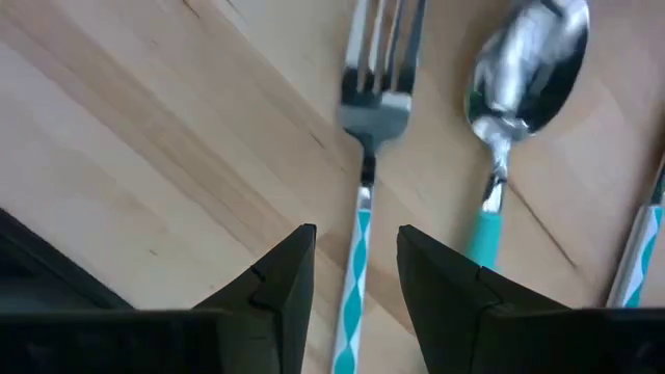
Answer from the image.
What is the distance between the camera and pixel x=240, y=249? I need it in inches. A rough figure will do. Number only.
6

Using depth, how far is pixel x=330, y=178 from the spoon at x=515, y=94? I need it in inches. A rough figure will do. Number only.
3

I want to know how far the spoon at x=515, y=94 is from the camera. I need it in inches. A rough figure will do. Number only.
5

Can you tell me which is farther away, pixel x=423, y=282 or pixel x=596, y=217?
pixel x=596, y=217

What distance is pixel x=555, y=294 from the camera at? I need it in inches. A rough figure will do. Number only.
6

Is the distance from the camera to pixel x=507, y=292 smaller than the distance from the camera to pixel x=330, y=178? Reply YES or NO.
YES

